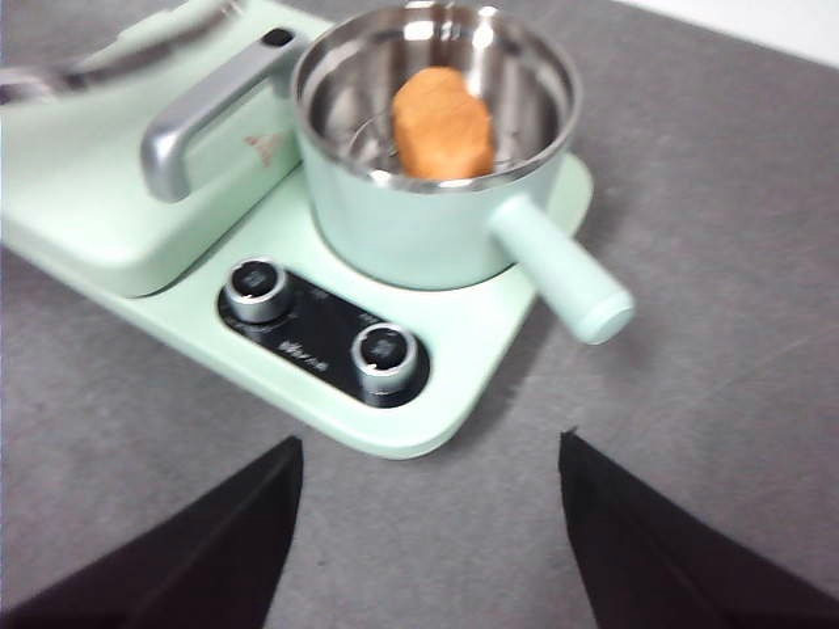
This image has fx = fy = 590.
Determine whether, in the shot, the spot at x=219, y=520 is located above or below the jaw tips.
In the shot, the spot at x=219, y=520 is below the jaw tips.
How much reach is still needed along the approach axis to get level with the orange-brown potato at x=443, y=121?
22.7 cm ahead.
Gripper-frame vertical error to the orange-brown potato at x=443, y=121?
The gripper should go 5.3 cm up.
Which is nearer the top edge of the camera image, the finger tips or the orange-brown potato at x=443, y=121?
The orange-brown potato at x=443, y=121 is closer to the top edge than the finger tips.
